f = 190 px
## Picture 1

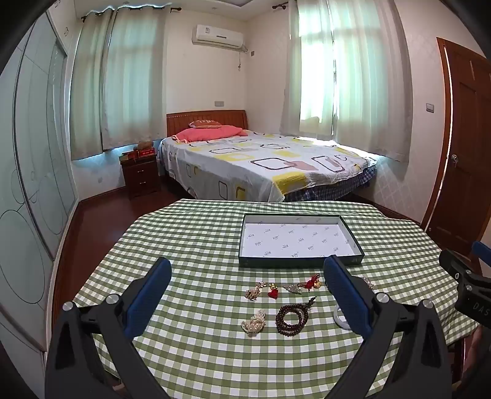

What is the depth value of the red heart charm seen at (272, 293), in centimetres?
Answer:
36.0 cm
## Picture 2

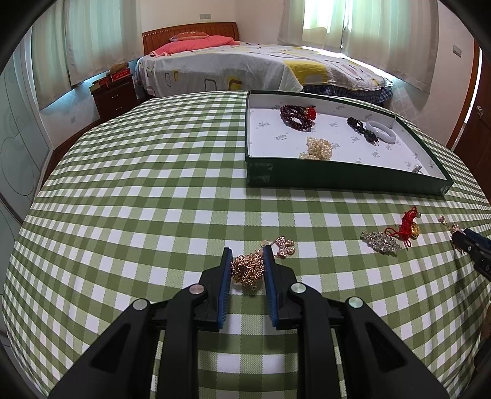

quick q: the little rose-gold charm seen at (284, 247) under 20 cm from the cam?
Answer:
yes
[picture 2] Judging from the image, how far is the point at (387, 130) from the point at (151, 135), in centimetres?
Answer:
44.2 cm
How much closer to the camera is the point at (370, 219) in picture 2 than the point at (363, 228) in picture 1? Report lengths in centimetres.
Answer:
41.7 cm
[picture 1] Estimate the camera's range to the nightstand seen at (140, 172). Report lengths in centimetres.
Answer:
194.2 cm
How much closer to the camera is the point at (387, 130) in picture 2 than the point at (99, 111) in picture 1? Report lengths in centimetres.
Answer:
122.7 cm
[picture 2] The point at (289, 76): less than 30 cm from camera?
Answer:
no
